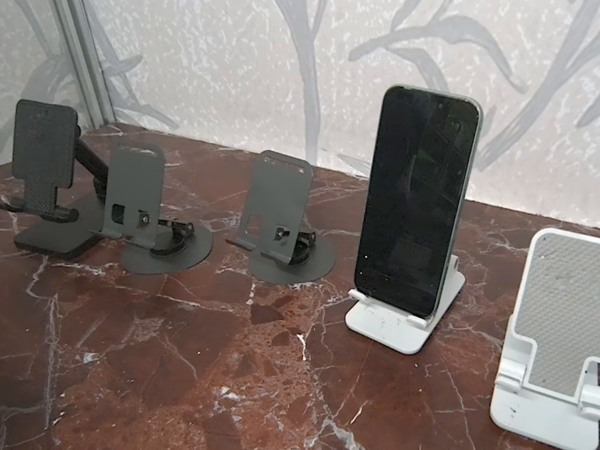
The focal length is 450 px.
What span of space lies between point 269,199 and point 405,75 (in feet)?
0.857

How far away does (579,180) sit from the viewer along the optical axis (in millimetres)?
477

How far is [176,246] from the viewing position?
0.457 m

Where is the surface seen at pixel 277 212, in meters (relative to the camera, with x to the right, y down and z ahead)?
(-0.016, -0.009, 0.393)

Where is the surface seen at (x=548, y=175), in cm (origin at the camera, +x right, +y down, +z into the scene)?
(29.4, -5.6, 49.5)

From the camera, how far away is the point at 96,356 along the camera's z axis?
1.157ft

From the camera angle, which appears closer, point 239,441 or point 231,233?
point 239,441

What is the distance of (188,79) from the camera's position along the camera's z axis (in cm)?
72.7

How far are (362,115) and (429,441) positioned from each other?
423 millimetres

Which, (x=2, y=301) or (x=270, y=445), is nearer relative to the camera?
(x=270, y=445)

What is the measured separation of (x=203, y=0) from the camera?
655mm

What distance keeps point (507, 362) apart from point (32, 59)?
769 mm

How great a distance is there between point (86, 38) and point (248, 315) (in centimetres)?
59.4

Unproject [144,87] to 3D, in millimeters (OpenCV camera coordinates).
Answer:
(-235, -197, 781)

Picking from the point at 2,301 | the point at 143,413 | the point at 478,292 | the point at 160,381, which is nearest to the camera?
the point at 143,413

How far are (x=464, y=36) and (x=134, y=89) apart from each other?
1.737ft

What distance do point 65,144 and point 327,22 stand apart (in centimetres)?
31.8

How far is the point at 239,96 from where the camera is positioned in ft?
2.265

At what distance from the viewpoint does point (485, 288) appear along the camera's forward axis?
1.246ft

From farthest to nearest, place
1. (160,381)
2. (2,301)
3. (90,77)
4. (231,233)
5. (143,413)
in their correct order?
(90,77) → (231,233) → (2,301) → (160,381) → (143,413)

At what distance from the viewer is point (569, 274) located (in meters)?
0.243

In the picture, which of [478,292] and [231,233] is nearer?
[478,292]

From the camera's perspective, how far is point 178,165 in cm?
63.6
